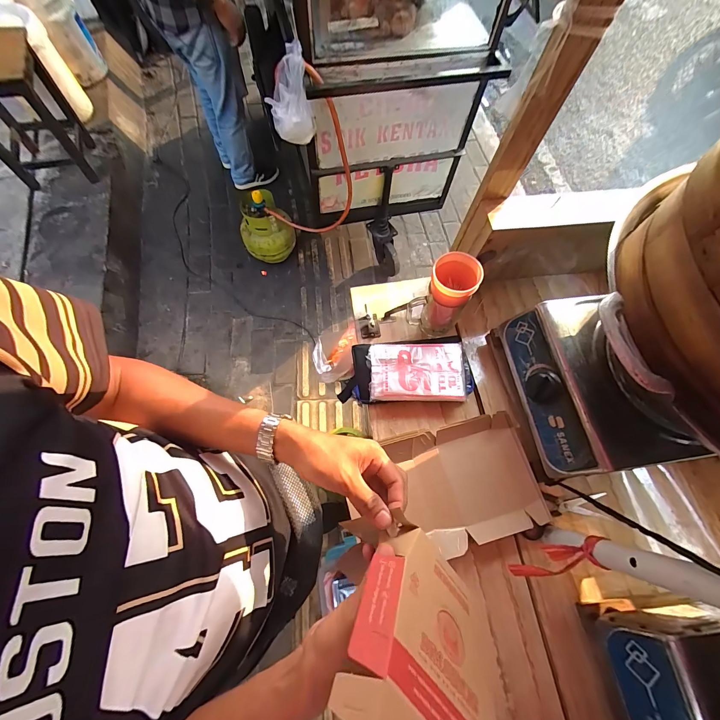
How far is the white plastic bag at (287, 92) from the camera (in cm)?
94.0
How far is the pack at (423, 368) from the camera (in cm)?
57.2
